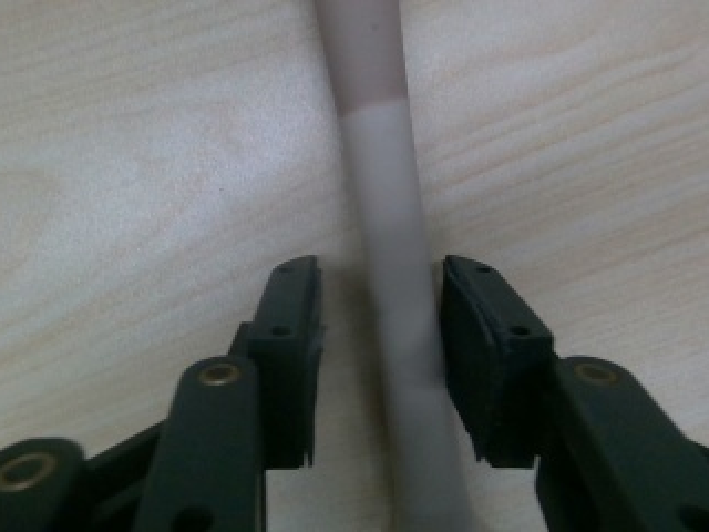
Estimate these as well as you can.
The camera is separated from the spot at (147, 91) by 105 mm.
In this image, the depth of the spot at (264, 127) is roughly 107 mm.
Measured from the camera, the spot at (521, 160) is 111 mm away.
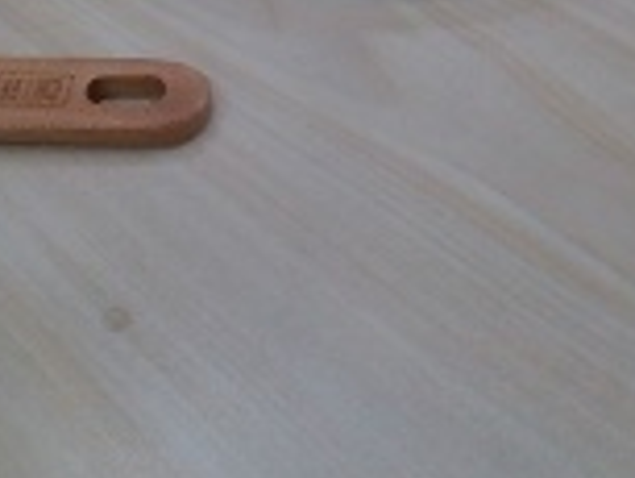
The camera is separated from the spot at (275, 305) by 195 mm.
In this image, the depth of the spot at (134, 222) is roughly 206 mm.
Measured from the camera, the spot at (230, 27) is 242 mm away.
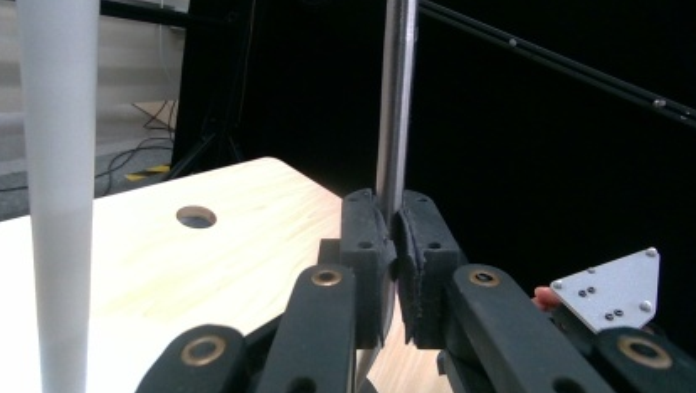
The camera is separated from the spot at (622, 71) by 940 mm.
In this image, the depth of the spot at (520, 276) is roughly 1182 mm.
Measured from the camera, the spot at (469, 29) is 1048 mm away.
